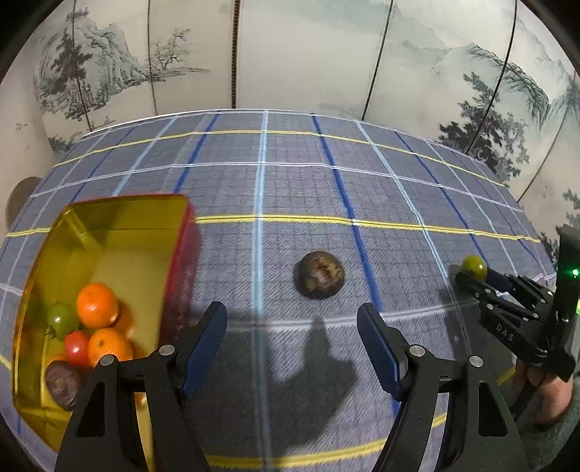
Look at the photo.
**Question:** What distance is pixel <471, 172> from the camera at in centimeters? Roughly is fine.
**Answer:** 42cm

**Question:** Which is farther out, pixel <164, 281> or pixel <397, 139>?
**Answer:** pixel <397, 139>

**Question:** Pixel <233, 280> is how far from the camera in centimeters? Roughly is fine.
**Answer:** 18cm

**Question:** What's the spatial distance between pixel <381, 212> and pixel <167, 96> in centimeters? Roughly is fine.
**Answer:** 103cm

